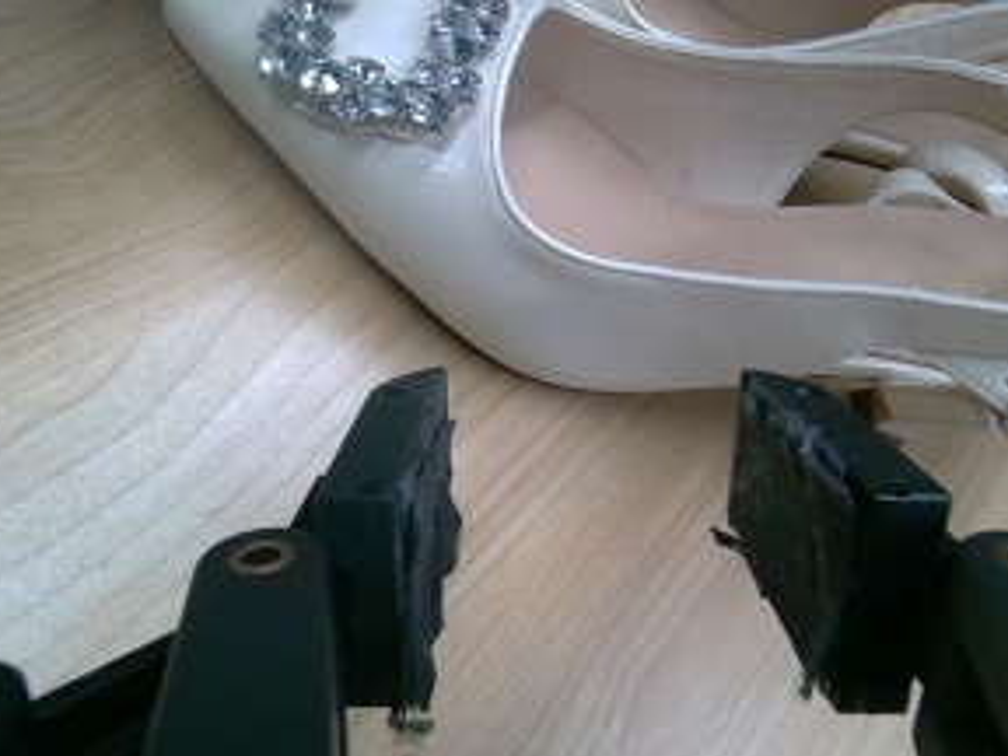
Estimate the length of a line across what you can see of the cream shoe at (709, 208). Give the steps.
True size ~ 7.0 cm
Edges: (682, 385), (733, 57)
Size in the image = sqrt((733 - 682)**2 + (385 - 57)**2) = 332 px
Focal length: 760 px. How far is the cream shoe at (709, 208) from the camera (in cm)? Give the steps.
Depth = focal length * true size / size in the image = 760 * 7.0 / 332 = 16.0 cm
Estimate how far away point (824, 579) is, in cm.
8.0
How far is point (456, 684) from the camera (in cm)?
14.6
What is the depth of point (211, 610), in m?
0.062
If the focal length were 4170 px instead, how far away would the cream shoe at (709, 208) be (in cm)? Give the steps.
Depth = focal length * true size / size in the image = 4170 * 7.0 / 332 = 87.9 cm
